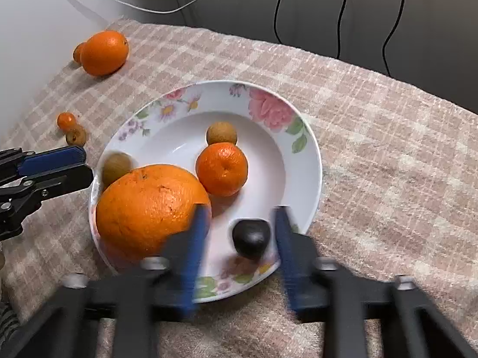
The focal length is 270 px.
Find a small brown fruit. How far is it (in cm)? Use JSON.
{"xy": [222, 131], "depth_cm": 20.3}
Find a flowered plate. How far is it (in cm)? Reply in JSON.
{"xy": [167, 131], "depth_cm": 23.2}
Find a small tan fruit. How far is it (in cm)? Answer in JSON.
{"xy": [119, 164], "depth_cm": 18.4}
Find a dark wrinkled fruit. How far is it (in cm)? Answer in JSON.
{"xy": [251, 236], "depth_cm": 13.5}
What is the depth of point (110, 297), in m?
0.065
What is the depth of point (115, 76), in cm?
34.3
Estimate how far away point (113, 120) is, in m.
0.287
